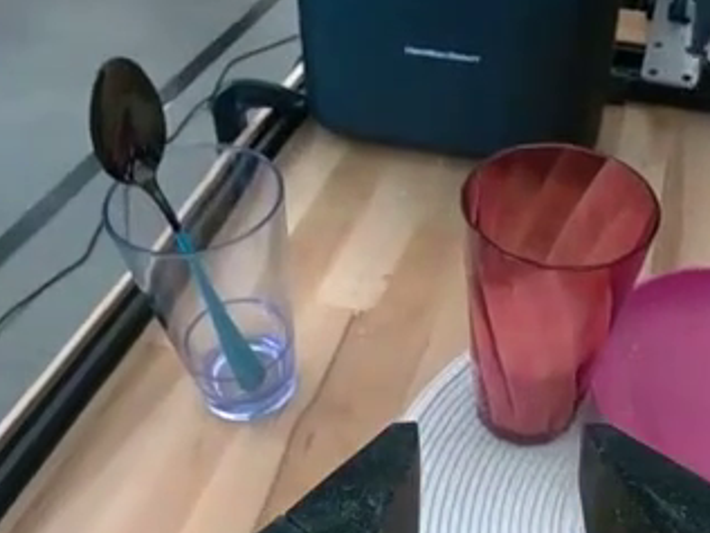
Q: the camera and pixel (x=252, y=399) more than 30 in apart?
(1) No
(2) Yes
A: 1
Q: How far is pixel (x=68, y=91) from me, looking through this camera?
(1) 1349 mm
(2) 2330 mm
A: 2
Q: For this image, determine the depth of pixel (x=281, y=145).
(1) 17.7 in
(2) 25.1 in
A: 2
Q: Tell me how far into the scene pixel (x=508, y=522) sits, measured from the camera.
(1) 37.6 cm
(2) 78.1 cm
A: 1
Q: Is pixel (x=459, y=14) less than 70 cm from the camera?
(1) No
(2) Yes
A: 2
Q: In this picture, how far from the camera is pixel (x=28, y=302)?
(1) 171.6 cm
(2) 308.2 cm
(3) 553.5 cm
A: 1
